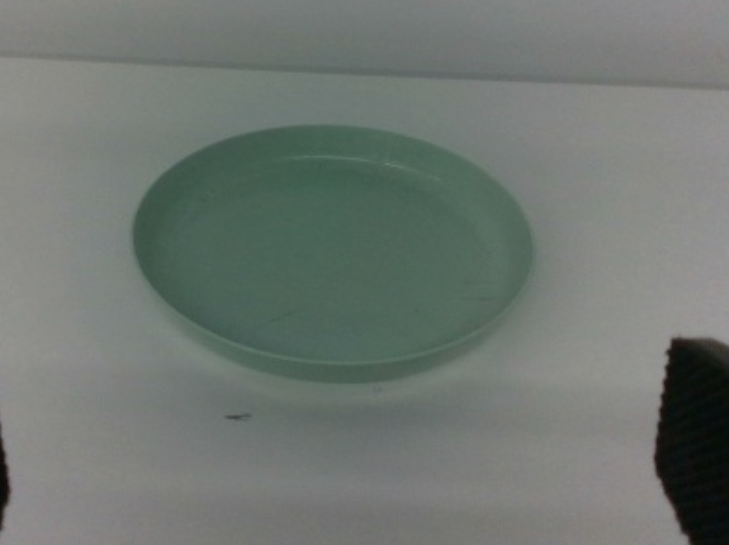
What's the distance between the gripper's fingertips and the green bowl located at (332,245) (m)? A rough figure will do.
0.30 m
